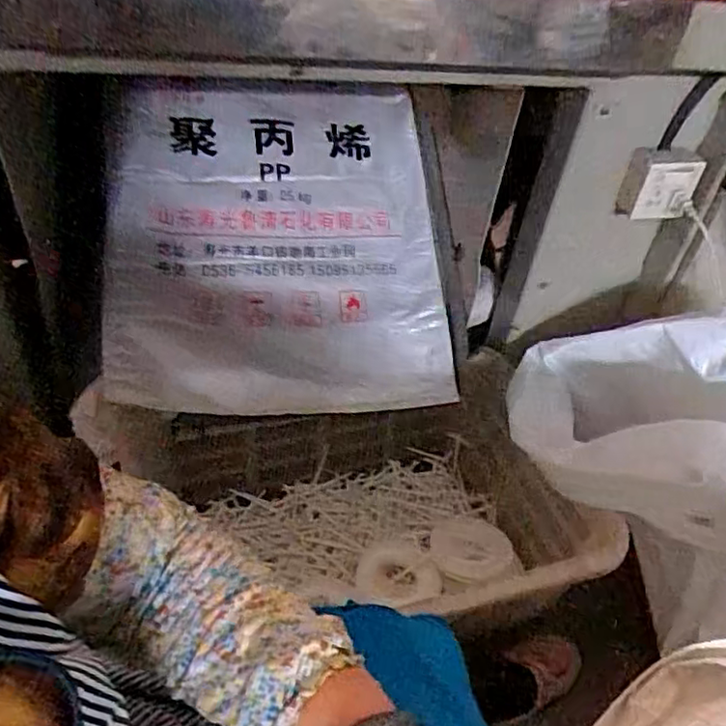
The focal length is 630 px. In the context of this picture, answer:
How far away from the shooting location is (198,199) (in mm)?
1091

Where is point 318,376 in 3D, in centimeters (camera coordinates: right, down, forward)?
(-7.4, 2.3, 103.5)

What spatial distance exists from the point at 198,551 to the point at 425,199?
0.948 meters

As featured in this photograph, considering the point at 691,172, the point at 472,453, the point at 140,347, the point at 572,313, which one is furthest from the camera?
the point at 472,453

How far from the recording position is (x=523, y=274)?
1071 millimetres

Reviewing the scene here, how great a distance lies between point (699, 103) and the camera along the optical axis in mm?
807

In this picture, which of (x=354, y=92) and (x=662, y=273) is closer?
(x=662, y=273)

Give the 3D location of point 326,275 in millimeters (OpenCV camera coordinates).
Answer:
(-64, -156, 1115)

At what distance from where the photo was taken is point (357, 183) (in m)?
1.166

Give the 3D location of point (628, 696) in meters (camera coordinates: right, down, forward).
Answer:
(0.210, 0.264, 0.496)

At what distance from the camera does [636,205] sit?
900mm

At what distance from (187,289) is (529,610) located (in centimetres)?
76.8

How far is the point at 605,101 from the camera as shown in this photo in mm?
826

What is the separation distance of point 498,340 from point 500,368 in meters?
0.059

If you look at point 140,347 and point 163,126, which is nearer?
point 140,347

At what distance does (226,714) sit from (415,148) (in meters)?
1.078

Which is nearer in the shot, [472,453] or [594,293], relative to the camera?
[594,293]

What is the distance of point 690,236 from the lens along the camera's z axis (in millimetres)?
922

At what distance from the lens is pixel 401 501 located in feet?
3.796

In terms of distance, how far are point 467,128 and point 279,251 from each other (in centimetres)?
40.9

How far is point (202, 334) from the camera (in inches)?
39.67

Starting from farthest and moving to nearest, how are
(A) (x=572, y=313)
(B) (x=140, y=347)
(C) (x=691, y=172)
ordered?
(A) (x=572, y=313) → (B) (x=140, y=347) → (C) (x=691, y=172)

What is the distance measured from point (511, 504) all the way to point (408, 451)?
0.223 m
